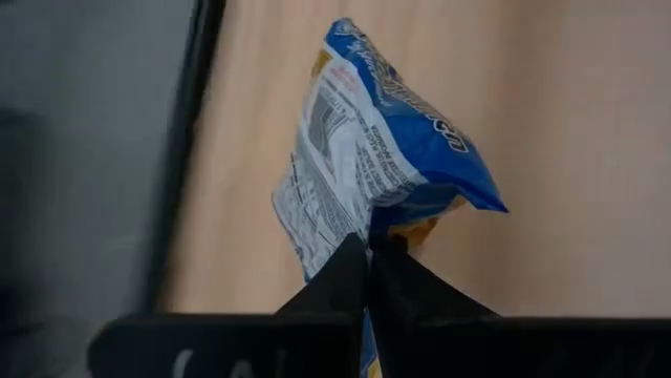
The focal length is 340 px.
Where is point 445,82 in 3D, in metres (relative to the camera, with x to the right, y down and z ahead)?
(0.067, -0.069, 0.213)

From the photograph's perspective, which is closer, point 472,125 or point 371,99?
point 371,99

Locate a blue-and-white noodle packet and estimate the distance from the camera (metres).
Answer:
(383, 138), 0.093 metres

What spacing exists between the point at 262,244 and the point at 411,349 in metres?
0.214

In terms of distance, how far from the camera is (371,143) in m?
0.096

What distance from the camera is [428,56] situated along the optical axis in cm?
21.9

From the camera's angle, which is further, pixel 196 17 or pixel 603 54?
pixel 196 17

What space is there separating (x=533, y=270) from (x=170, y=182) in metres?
0.283

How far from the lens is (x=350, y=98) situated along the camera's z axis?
0.346 ft

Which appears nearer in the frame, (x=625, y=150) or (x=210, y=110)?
(x=625, y=150)

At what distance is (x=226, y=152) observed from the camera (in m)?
0.291

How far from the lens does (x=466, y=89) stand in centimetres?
20.7

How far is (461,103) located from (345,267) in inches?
6.45

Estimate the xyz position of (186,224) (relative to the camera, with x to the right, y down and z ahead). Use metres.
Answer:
(-0.136, 0.029, 0.304)

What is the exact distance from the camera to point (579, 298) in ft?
0.562

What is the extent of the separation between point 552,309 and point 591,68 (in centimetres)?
12.9

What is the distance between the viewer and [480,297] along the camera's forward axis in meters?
0.192

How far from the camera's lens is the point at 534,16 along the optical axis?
193 millimetres
